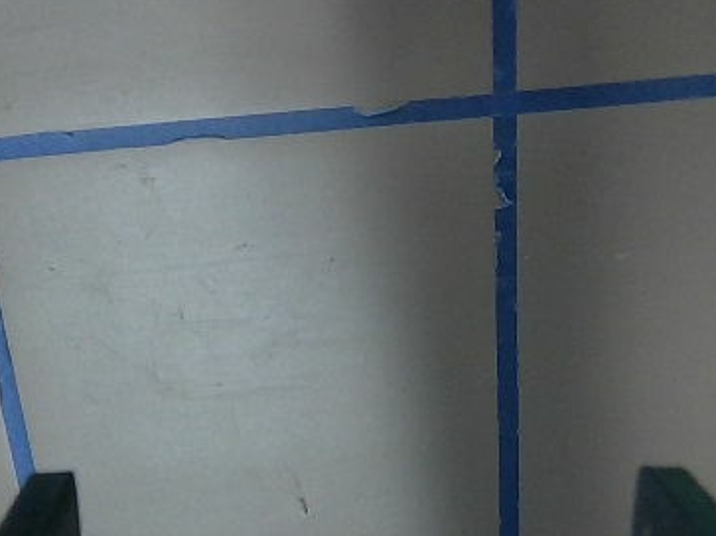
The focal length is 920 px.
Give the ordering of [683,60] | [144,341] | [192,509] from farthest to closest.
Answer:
1. [192,509]
2. [144,341]
3. [683,60]

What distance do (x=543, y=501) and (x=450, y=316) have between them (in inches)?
4.40

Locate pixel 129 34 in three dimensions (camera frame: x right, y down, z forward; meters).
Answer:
(-0.096, -0.099, 0.383)

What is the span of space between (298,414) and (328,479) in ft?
0.129

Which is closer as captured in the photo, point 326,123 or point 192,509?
point 326,123

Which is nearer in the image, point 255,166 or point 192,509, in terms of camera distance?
point 255,166

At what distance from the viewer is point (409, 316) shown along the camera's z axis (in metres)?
0.430

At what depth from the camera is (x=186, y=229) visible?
412 mm

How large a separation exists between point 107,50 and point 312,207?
0.111 meters

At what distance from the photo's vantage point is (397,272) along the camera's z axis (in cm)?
42.3

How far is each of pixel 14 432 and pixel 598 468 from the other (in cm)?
28.7

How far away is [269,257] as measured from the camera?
0.418 metres

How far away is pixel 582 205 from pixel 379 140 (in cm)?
9.5

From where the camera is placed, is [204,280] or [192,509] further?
[192,509]

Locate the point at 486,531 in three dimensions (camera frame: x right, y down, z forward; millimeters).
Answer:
(64, 133, 471)

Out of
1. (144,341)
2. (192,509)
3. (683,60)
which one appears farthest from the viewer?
(192,509)

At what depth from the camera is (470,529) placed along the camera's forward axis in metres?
0.470

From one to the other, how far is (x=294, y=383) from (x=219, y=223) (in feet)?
0.282

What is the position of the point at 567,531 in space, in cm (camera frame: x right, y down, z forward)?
(10.5, 13.3, 47.3)

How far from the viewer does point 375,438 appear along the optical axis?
451 millimetres

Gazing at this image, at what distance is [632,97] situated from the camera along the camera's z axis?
15.83 inches

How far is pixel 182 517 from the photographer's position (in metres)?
0.462

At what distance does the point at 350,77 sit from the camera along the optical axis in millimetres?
394
